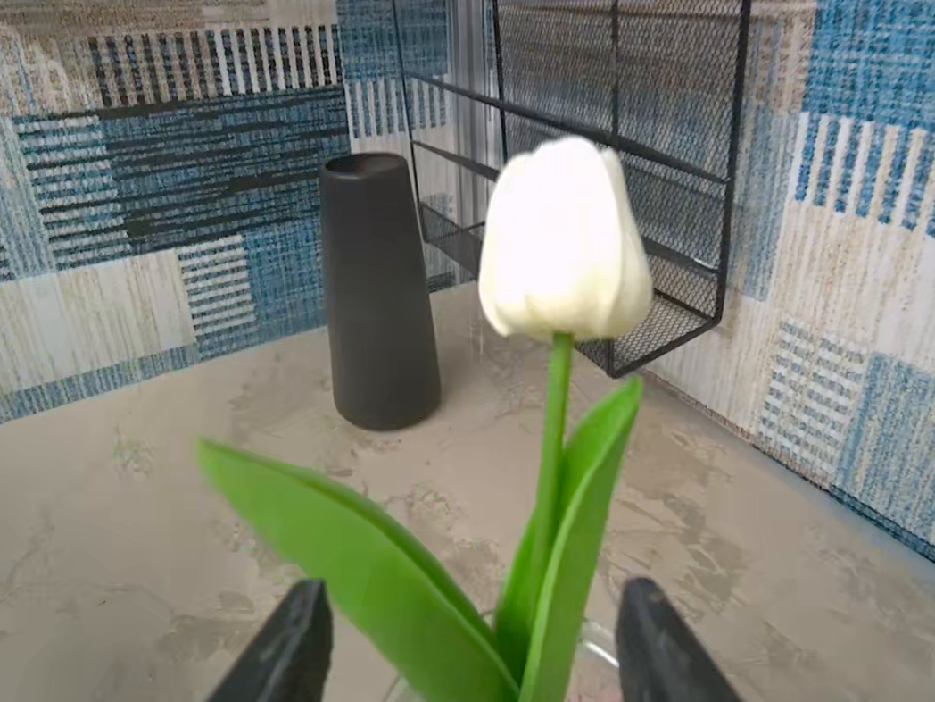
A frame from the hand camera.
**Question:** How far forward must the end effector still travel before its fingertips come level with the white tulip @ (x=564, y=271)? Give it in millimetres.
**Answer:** 42 millimetres

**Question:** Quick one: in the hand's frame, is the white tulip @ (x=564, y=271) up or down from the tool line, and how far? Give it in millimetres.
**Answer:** Up 36 millimetres

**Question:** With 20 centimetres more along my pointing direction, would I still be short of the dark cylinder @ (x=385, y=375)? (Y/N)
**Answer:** Y

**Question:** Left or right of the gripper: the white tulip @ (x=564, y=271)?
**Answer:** Right

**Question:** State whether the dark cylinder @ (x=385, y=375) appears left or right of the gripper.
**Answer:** Left

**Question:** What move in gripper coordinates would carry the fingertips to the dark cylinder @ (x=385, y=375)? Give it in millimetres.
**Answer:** Left 69 millimetres, then down 209 millimetres, then forward 357 millimetres

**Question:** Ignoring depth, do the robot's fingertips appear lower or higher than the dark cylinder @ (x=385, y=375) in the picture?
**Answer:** Lower

